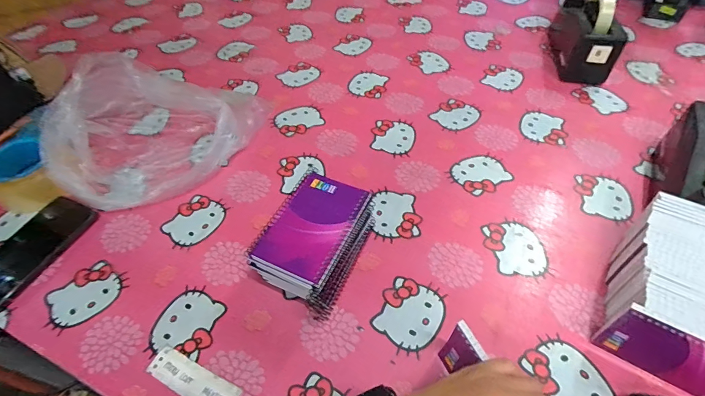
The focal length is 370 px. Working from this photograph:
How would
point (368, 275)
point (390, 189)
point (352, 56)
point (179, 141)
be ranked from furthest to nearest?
point (352, 56) > point (179, 141) > point (390, 189) > point (368, 275)

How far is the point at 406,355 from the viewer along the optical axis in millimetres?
404

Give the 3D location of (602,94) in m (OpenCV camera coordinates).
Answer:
(0.450, -0.186, 0.672)

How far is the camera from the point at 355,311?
17.10 inches

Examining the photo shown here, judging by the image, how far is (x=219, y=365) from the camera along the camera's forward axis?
0.404 m

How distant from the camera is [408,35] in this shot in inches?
32.87

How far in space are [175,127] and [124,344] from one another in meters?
0.364

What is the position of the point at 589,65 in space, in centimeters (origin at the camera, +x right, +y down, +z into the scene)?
(42.3, -23.6, 66.6)

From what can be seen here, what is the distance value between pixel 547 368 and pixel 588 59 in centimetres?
54.4

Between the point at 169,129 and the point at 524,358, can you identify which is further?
the point at 169,129

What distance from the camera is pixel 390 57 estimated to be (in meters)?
0.775

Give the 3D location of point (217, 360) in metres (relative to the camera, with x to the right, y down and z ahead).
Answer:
(-0.147, 0.178, 0.407)

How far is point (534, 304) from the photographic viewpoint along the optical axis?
17.08 inches

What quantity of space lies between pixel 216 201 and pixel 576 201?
1.680 feet

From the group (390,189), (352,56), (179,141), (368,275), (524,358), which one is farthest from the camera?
(352,56)

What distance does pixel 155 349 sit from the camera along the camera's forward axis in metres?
0.415

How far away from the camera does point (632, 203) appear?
0.516 m

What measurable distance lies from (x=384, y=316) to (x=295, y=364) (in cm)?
11.1

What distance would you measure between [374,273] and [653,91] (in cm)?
63.2

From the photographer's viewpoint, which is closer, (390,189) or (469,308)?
(469,308)

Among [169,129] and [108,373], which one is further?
[169,129]

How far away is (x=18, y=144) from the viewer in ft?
1.752

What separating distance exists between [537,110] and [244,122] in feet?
1.644
